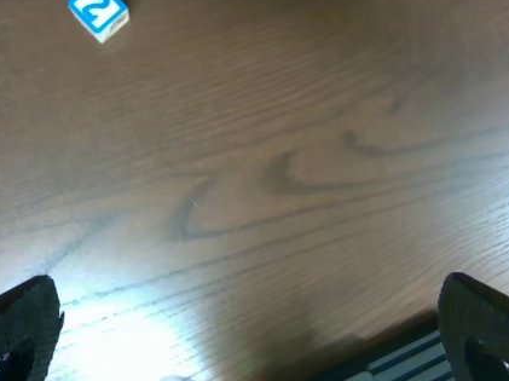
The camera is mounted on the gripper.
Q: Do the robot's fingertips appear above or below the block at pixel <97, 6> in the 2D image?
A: below
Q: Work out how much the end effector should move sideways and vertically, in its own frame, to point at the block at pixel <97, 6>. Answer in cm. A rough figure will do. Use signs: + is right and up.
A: [-10, 6]
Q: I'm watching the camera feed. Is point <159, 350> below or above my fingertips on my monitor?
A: below
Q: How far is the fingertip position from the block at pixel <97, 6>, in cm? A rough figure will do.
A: 25
